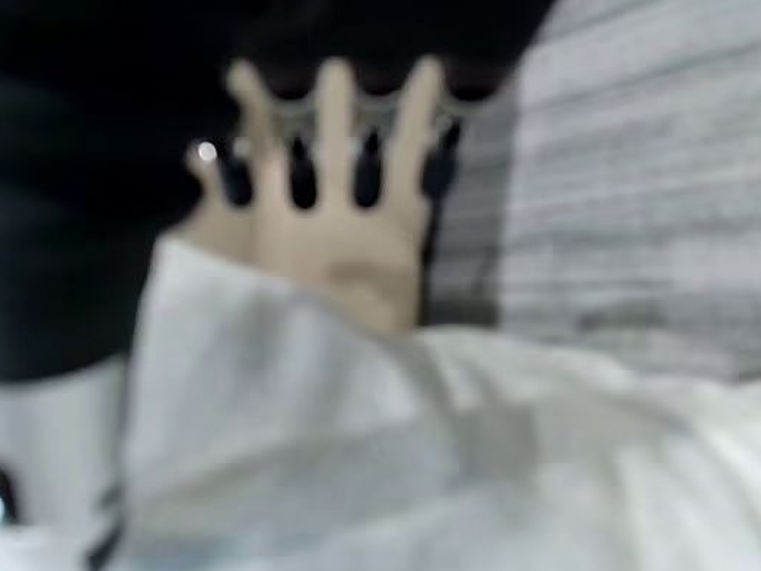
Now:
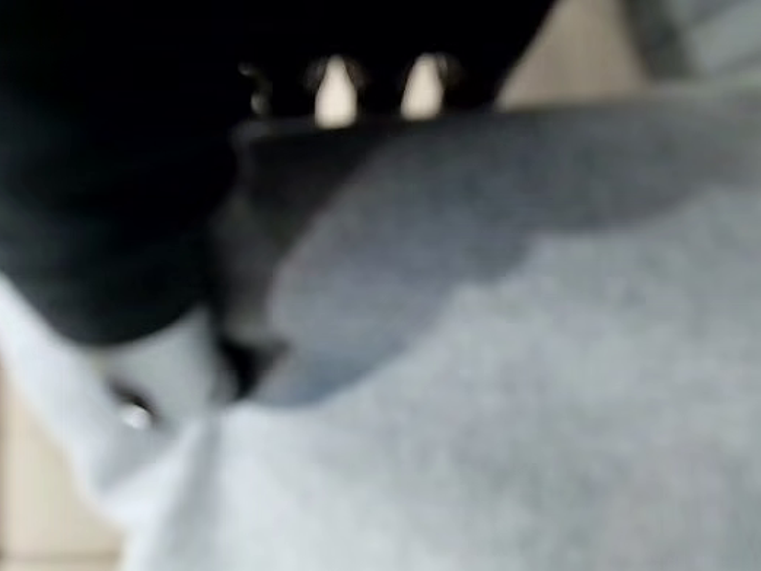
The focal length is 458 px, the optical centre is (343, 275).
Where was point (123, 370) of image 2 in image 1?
moved
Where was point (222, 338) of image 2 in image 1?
on the gripper
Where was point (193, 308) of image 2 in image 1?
on the gripper
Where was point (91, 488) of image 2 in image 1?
out of view
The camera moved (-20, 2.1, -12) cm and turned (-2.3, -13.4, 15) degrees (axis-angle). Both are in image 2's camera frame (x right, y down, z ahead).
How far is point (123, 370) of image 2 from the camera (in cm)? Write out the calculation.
In image 1: it moved, so can't triangulate
Depth by eye: about 8.1 cm
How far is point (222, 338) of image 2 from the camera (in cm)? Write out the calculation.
In image 1: it moves with the camera, so can't triangulate
Depth by eye: about 9.6 cm
